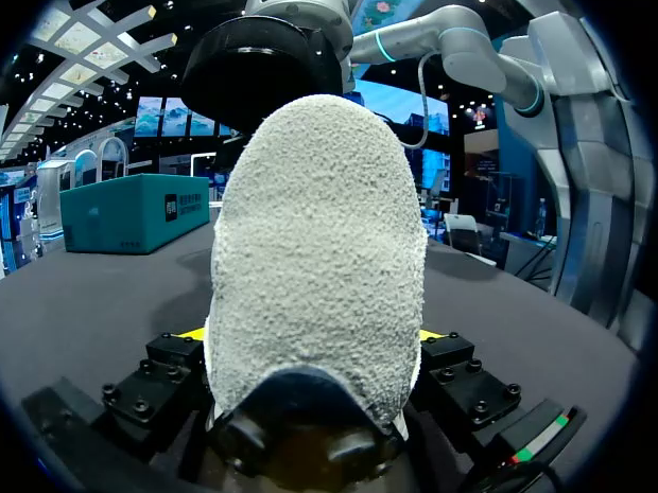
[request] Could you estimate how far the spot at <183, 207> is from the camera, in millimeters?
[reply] about 435 millimeters
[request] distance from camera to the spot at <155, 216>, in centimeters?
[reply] about 31.6 centimeters
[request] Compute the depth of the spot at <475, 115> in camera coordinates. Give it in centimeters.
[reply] about 284.3 centimeters
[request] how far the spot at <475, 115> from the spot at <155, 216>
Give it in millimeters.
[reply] about 4501 millimeters
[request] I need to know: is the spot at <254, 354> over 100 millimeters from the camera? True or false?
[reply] false
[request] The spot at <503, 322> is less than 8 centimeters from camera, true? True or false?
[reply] false
